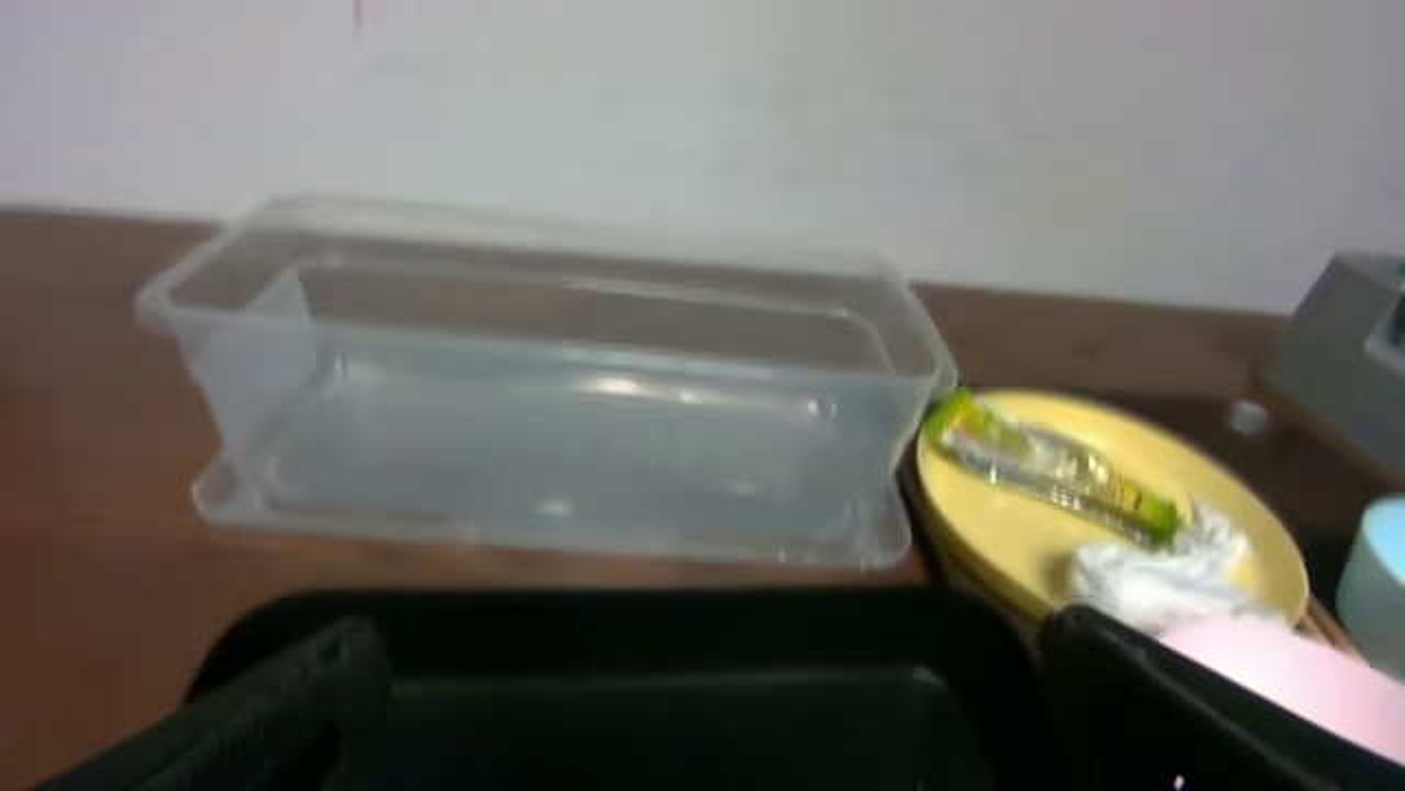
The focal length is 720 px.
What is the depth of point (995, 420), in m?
0.407
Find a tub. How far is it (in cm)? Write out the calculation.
Location: (549, 376)
Edge pixels: (183, 354), (923, 411)
Size in the image = sqrt((923 - 183)^2 + (411 - 354)^2) = 742 px
Physical size ≈ 29.1 cm
Depth = focal length * physical size / size in the image = 720 * 29.1 / 742 = 28.2 cm
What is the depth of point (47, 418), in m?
0.357
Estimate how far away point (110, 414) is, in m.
0.365
